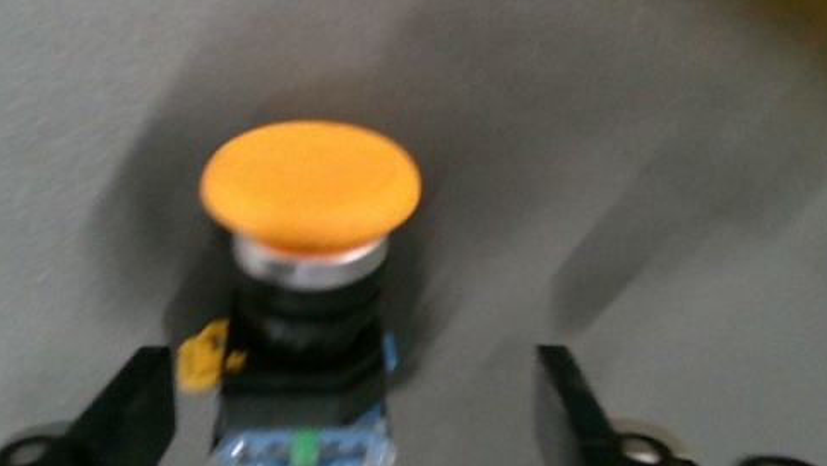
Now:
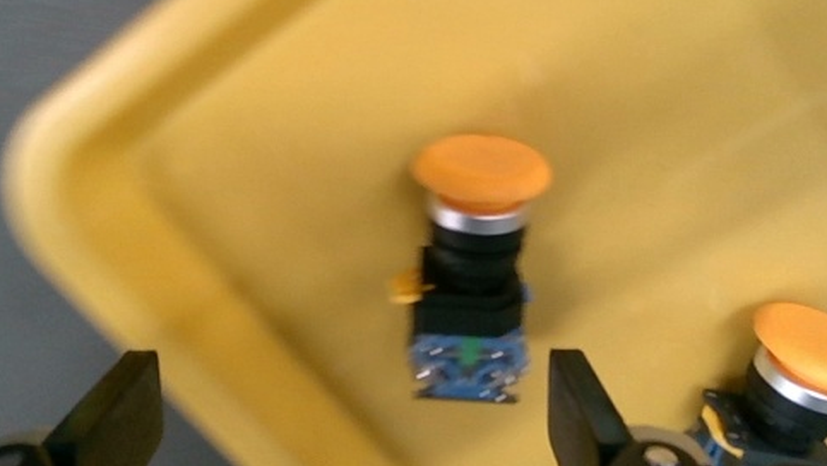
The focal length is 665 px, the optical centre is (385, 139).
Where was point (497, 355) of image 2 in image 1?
moved
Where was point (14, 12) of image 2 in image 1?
out of view
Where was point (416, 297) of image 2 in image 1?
moved
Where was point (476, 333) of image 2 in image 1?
moved
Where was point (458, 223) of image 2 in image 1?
moved
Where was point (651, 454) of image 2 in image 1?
on the gripper
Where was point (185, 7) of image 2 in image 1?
out of view
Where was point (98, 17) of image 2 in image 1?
out of view
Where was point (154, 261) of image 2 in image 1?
out of view
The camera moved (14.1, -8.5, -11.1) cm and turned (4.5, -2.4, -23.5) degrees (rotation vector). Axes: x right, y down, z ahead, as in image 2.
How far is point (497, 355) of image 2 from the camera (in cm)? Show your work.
In image 1: it moved, so can't triangulate
Depth by eye ≈ 19.9 cm
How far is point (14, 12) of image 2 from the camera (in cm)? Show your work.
In image 1: out of view, so can't triangulate
Depth by eye ≈ 20.7 cm
